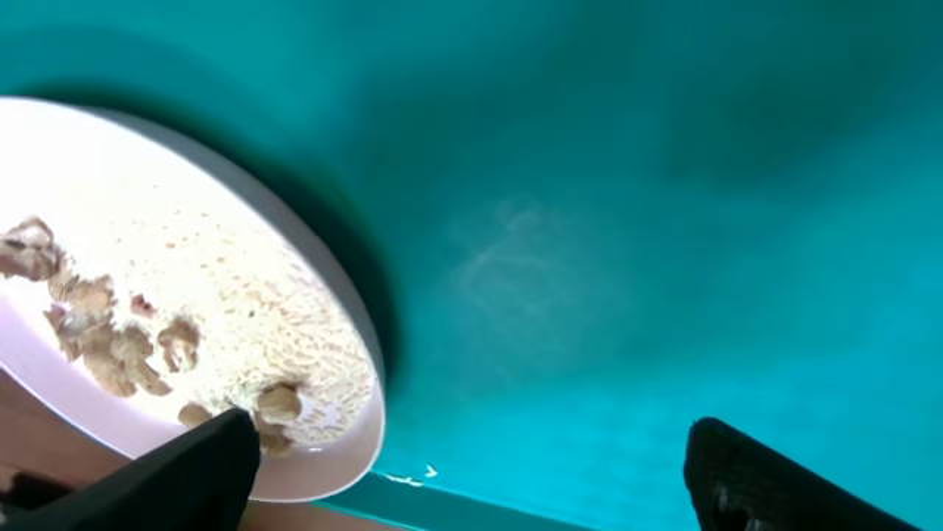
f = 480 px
Input: Tell me the sideways offset of the teal tray located at x=613, y=185 relative to the end effector. Use millimeters.
Output: right by 38
Input: What's the left-right, up-down, front-back correction to get the jaws on the bowl located at x=64, y=142 (millimeters)?
Output: left by 128, up by 42, forward by 80
Input: Homework: given the wrist camera view, must the robot's hand move up or down to point directly at the teal tray located at x=613, y=185?
Output: up
Input: Along the tool's pointing axis, how far past the tip is the teal tray located at x=613, y=185 (millimeters)? Number only.
Output: 51
